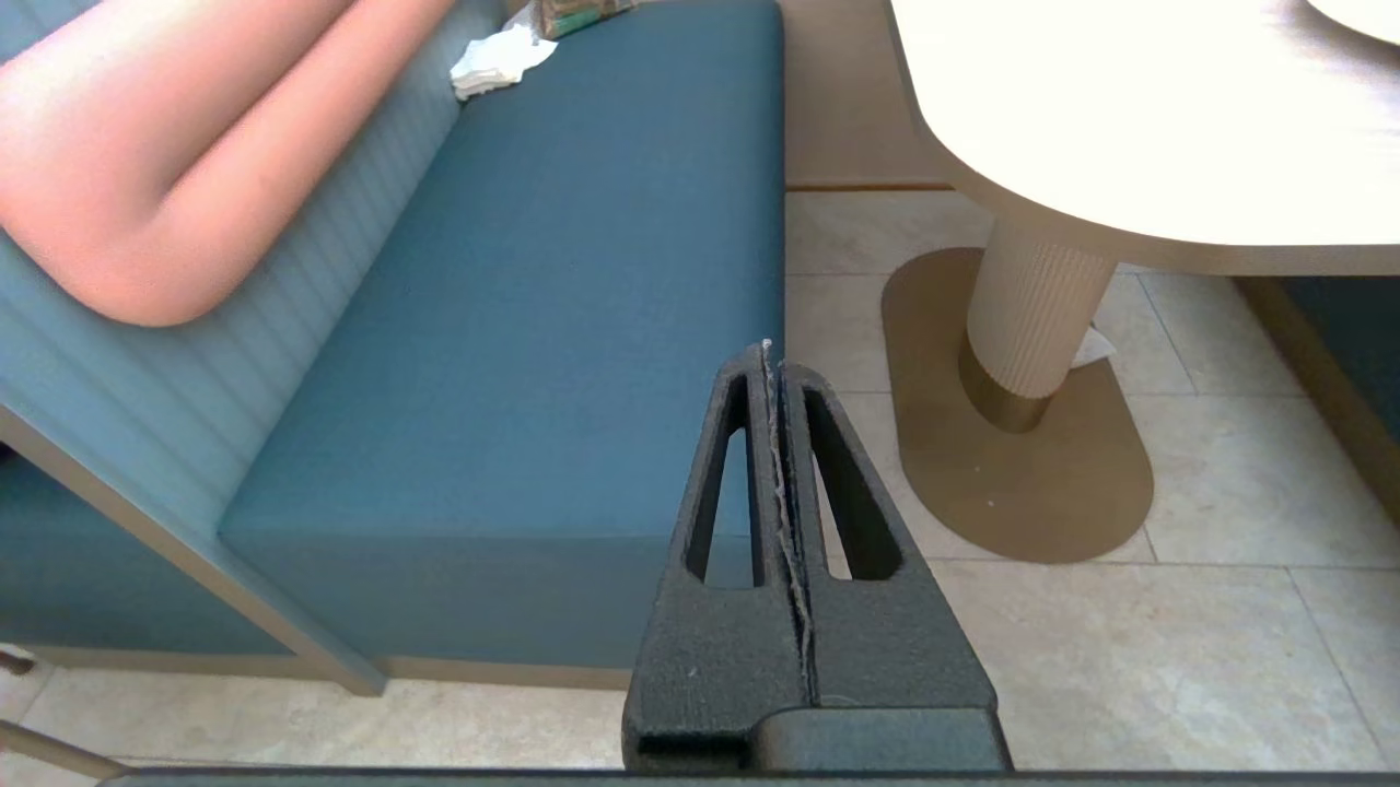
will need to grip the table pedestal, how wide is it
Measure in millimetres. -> Approximately 406 mm
